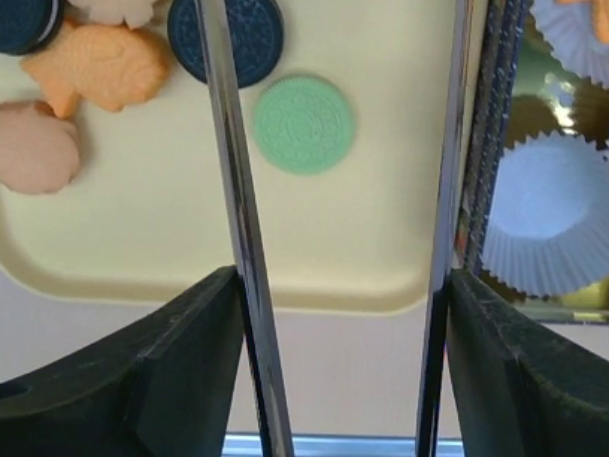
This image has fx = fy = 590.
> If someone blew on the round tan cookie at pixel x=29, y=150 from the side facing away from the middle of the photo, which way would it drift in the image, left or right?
right
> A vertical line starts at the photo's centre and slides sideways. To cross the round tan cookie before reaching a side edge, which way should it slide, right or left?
left
